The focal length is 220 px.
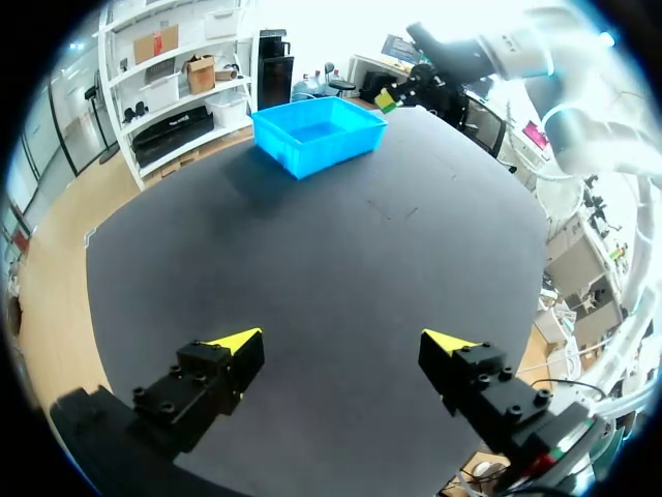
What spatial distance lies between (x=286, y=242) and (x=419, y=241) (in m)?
0.20

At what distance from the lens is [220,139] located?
4.882 feet

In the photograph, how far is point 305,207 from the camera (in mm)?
316

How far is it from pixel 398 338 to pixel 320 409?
0.12 metres

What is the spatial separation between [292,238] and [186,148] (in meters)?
1.68

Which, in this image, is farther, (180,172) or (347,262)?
(180,172)

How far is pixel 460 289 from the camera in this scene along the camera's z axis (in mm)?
289

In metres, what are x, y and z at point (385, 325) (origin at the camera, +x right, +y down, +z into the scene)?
(0.052, 0.085, 0.243)

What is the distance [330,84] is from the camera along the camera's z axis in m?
1.77

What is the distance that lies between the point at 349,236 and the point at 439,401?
25.0 cm

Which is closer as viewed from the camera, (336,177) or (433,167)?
(336,177)

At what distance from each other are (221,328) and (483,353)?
23.9 cm

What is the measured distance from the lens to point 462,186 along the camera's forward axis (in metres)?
0.44

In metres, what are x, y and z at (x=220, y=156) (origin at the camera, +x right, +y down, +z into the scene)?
(-0.238, -0.191, 0.354)

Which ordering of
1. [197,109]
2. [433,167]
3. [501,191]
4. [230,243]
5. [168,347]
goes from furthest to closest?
[197,109]
[501,191]
[433,167]
[230,243]
[168,347]

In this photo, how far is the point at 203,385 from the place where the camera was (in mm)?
54

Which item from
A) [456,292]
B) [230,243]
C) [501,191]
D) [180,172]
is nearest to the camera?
[230,243]

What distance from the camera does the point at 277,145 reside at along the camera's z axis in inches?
12.90

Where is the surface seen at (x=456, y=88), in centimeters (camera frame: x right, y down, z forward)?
(100.6, -143.3, 128.5)

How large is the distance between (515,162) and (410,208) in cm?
213.4

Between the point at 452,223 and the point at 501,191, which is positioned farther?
the point at 501,191

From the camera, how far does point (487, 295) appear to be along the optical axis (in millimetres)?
292

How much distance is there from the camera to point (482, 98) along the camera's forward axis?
1705 millimetres
